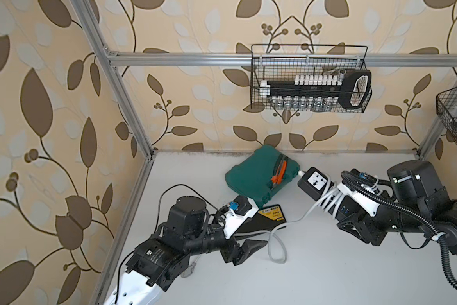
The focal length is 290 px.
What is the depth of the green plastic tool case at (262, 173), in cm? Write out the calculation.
Endpoints: (236, 191), (287, 155)
Actual span ≈ 23.1 cm
Apparent span = √((287 − 236)² + (191 − 155)²) = 62 px
Depth = focal length × actual span ÷ apparent span = 290 × 23.1 ÷ 62 = 108.0 cm
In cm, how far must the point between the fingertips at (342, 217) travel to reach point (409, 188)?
20.6
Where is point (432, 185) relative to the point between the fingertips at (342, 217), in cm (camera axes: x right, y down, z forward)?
9.2, -7.5, -19.6
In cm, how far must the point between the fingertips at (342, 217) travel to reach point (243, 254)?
23.8
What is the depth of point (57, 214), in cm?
74.9
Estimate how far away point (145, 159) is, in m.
1.274
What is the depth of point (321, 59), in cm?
91.3
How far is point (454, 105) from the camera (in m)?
0.881
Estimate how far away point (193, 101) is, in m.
1.075
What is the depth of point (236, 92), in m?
1.029
